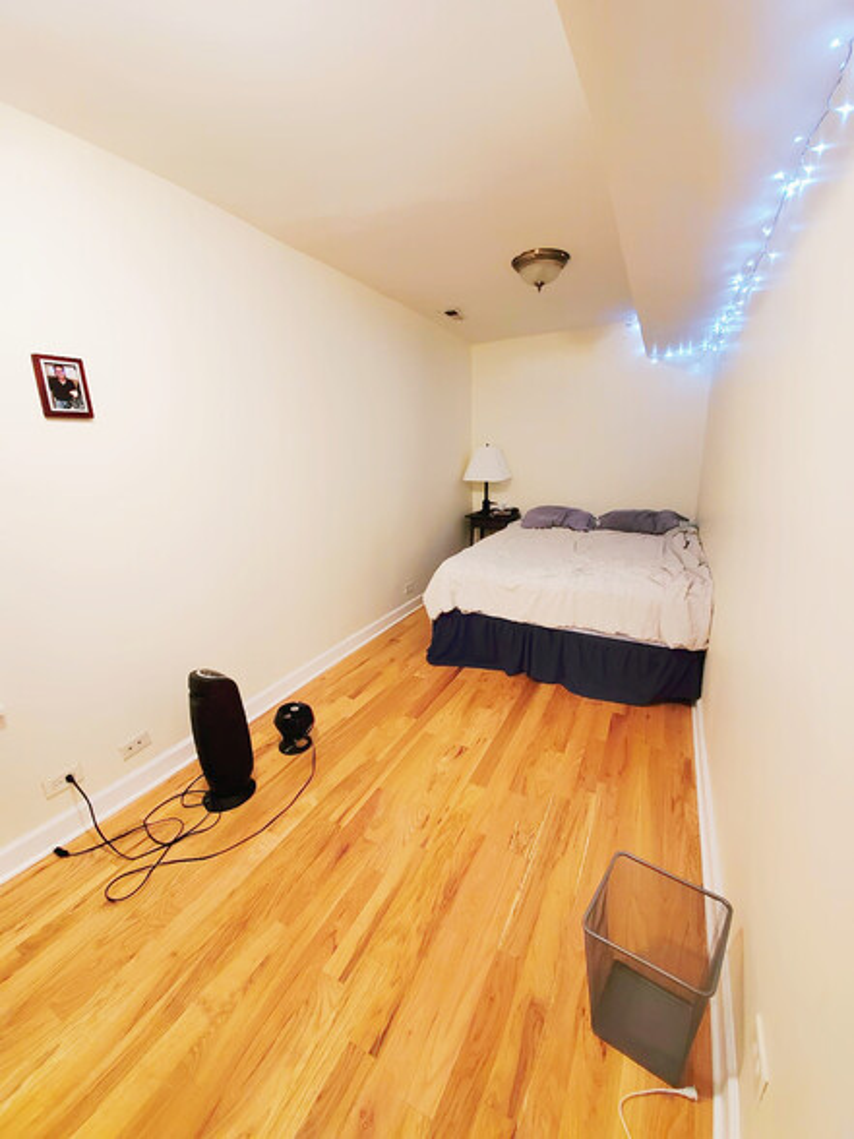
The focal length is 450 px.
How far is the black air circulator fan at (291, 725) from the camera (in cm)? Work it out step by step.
Edges: (294, 701), (294, 755)
Actual size ≈ 25.1 cm
Size in pixels = 755 − 701 = 54 px
Distance = focal length × actual size ÷ size in pixels = 450 × 25.1 ÷ 54 = 209.2 cm
